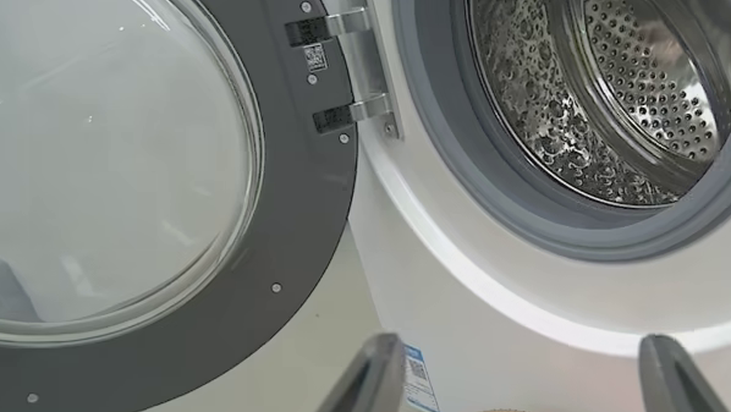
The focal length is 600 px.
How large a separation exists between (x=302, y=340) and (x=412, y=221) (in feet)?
1.983

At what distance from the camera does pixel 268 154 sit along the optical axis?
0.562 meters

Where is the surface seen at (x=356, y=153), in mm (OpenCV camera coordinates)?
(-8, -48, 612)

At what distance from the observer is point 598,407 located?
495 mm

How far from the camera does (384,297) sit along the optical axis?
0.714 metres

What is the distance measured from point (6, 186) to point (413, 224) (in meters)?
0.320

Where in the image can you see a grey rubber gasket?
(473, 139)

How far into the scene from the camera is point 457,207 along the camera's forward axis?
58.3 cm

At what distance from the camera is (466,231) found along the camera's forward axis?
581mm

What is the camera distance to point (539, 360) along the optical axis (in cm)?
53.1

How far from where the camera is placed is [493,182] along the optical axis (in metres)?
0.539

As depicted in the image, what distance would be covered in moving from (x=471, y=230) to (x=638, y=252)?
17.8 centimetres

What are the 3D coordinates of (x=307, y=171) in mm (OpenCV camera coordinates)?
(-51, -28, 584)

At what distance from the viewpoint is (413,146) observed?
1.978ft

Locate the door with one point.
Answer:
(9, 126)

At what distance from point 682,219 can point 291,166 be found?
1.104 ft

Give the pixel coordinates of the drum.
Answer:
[621, 67]
